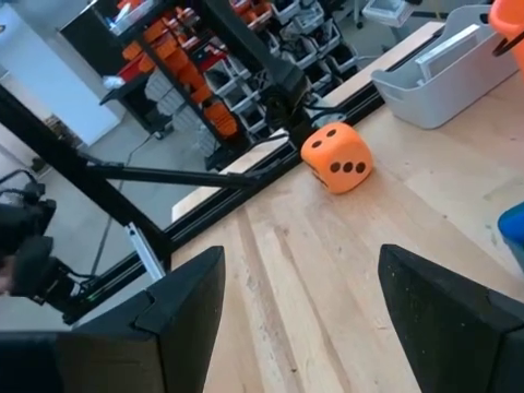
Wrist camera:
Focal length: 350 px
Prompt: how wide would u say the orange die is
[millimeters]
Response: 85

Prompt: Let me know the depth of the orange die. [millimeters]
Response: 509

